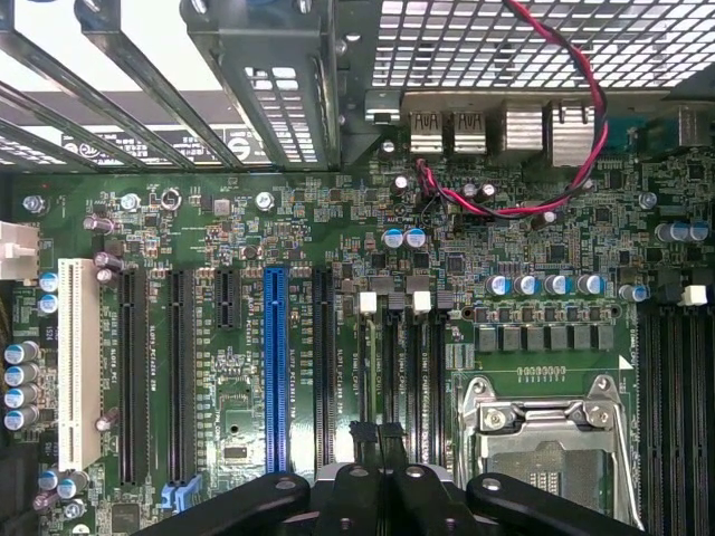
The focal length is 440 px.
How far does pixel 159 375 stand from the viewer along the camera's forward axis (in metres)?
0.192

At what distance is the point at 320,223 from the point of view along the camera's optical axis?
0.195 m

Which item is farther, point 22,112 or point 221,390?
point 221,390

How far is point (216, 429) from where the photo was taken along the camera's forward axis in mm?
192

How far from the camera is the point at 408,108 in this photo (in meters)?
0.172

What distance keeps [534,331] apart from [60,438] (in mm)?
203

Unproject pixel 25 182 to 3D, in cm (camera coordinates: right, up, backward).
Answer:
(-14.6, 4.0, -19.1)

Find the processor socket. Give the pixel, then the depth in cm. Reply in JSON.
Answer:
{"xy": [547, 441], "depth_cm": 19.2}

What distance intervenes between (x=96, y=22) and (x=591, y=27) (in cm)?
12.3

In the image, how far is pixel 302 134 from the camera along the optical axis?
14.7 cm

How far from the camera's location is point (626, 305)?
0.197m

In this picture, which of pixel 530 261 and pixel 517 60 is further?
pixel 530 261

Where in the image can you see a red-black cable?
[523, 212]

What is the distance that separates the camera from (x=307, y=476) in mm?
192

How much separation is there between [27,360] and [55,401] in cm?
2.1

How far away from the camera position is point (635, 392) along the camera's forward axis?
0.645 ft

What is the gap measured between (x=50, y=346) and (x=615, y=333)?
250mm

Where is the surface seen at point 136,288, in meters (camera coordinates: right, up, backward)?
(-0.095, -0.007, -0.188)
